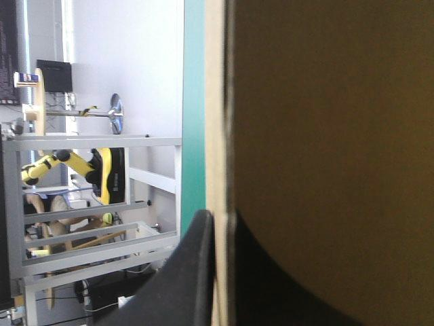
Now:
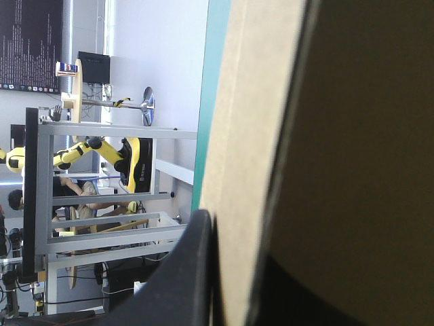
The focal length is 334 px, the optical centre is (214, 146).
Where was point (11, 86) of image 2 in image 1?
out of view
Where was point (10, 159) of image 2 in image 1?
out of view
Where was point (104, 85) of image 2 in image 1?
[66, 94]
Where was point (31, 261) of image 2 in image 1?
[6, 287]
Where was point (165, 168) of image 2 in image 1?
[140, 176]
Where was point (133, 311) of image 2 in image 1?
on the gripper
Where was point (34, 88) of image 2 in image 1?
out of view
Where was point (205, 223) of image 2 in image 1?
on the gripper
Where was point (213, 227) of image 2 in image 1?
on the gripper
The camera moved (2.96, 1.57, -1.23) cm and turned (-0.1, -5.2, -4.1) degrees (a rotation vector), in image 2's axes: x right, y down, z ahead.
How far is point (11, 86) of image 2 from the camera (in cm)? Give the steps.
Match in image 1: out of view, so can't triangulate
Depth by eye ≈ 380.9 cm
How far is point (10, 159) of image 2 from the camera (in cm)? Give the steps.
Match in image 1: out of view, so can't triangulate
Depth by eye ≈ 260.0 cm
